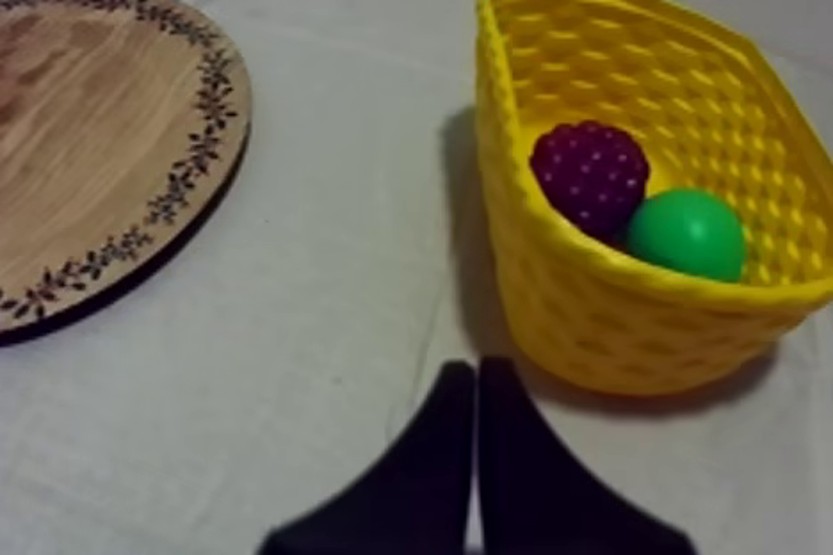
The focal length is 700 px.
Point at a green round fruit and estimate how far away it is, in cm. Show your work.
Pixel: (689, 228)
Edges: (633, 216), (747, 245)
Size in pixels = sqrt((747 - 633)^2 + (245 - 216)^2) = 118 px
Real size ≈ 6.3 cm
Distance from the camera = focal length * real size / size in pixels = 700 * 6.3 / 118 = 37.4 cm
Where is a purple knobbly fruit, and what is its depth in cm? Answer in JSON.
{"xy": [590, 171], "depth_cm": 36.6}
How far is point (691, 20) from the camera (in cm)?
39.9
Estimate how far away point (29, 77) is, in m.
0.356
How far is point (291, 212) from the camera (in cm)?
34.7
